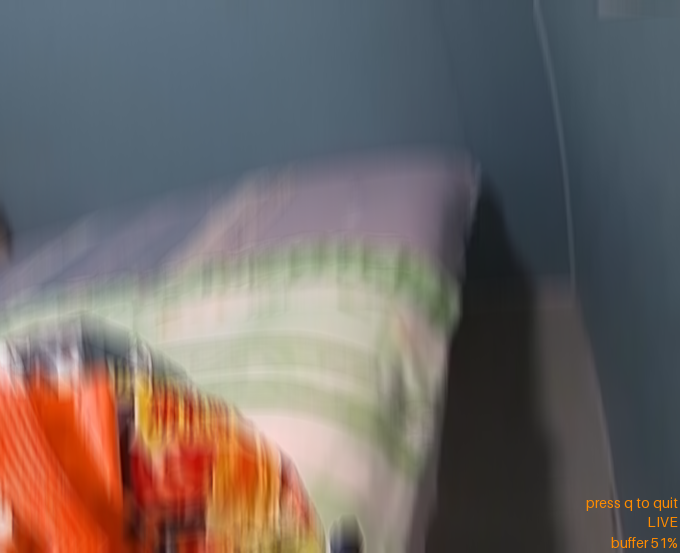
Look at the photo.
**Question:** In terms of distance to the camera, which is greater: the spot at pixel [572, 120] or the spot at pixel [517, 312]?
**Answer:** Checking the spot at pixel [572, 120] against the spot at pixel [517, 312], the farther from the camera turns out to be the spot at pixel [517, 312].

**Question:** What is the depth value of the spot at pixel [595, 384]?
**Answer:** The depth of the spot at pixel [595, 384] is 1.32 m.

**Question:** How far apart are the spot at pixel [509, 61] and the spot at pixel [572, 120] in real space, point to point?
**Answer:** Taking depth into account, the spot at pixel [509, 61] and the spot at pixel [572, 120] are 0.33 m apart.

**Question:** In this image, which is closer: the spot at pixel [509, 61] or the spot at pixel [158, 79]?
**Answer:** Of the spot at pixel [158, 79] and the spot at pixel [509, 61], the one nearer the lens is the spot at pixel [509, 61].

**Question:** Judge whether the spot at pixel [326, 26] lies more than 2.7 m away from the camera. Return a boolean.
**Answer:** False

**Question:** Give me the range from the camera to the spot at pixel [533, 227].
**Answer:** Along the camera's viewing axis, the spot at pixel [533, 227] is 1.73 m out.

